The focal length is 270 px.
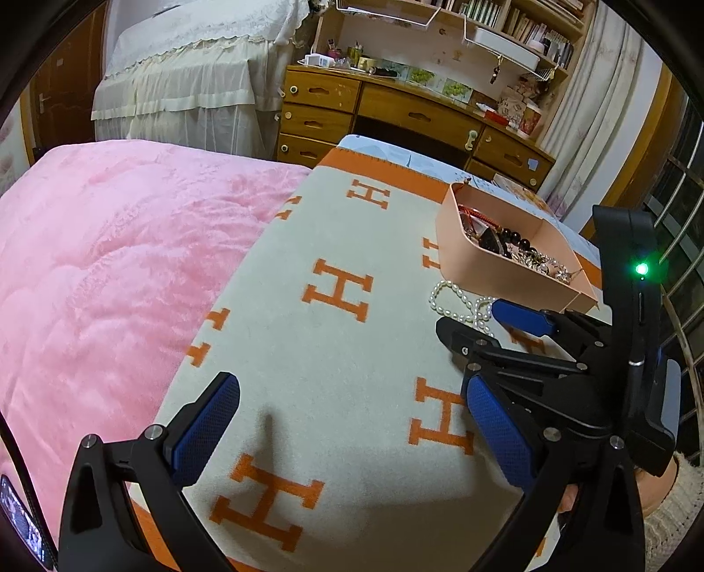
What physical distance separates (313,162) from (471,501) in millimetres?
1283

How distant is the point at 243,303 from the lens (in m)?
0.173

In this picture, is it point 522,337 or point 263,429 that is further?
point 522,337

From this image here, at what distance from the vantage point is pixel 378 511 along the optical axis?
0.110 m

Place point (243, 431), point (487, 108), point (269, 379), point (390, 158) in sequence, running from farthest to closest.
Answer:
point (487, 108)
point (390, 158)
point (269, 379)
point (243, 431)

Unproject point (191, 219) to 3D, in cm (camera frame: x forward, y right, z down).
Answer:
(39.5, -27.4, -13.7)

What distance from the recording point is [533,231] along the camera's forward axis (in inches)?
11.32

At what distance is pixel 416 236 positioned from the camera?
257 millimetres

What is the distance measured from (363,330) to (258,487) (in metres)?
0.117

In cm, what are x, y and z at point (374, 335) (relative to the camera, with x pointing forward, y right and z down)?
(17.8, 1.6, 2.4)

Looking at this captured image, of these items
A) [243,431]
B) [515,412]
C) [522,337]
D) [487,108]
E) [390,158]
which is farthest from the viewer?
[487,108]

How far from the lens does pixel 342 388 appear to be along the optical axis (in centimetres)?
15.2

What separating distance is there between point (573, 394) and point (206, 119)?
1441 mm

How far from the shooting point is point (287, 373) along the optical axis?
0.494ft

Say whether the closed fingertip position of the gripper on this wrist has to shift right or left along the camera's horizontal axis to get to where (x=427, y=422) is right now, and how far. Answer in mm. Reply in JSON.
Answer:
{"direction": "right", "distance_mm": 47}

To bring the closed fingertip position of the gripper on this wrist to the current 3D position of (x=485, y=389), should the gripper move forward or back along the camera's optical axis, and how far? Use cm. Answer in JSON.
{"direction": "back", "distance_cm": 3.6}

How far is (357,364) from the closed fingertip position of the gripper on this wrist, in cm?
3.3

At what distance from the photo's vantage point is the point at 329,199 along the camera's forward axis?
266mm

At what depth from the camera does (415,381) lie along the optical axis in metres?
0.163

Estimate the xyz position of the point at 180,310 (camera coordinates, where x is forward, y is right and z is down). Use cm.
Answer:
(29.8, -21.7, 1.5)

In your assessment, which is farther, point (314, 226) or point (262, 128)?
point (262, 128)

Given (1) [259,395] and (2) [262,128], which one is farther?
(2) [262,128]

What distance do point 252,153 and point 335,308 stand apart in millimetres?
1198

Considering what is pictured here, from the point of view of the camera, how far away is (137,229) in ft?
1.184

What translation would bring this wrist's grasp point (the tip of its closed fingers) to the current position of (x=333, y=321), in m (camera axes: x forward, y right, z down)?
(0.048, -0.011, -0.019)

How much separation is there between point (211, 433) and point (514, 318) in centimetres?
21.7

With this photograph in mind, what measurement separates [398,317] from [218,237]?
32.8 cm
